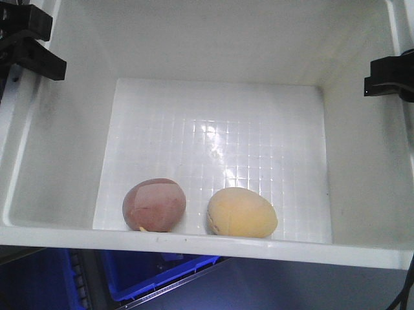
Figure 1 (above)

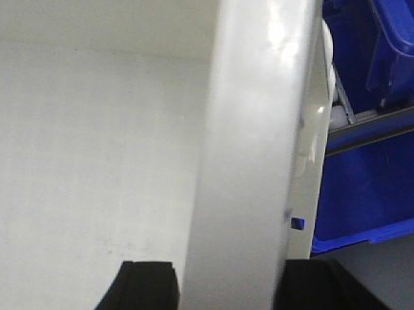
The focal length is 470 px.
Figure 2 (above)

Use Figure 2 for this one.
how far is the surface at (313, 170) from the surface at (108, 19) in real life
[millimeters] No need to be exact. 150
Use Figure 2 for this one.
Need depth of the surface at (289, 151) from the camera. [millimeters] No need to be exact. 79
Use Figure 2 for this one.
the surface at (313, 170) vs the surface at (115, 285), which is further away surface at (313, 170)
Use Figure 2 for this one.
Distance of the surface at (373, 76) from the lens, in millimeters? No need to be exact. 463
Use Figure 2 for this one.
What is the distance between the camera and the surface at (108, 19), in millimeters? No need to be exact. 271
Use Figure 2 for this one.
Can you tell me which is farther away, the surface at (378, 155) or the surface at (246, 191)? surface at (378, 155)
